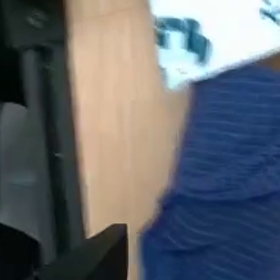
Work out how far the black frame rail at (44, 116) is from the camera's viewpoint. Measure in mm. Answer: 161 mm
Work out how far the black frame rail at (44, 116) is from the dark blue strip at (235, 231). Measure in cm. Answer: 8.9 cm
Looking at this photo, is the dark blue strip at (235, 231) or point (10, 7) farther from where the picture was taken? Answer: Point (10, 7)
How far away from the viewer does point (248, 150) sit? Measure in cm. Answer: 10.3 cm
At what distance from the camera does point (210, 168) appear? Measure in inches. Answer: 4.2 in
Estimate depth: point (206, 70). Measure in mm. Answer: 109 mm
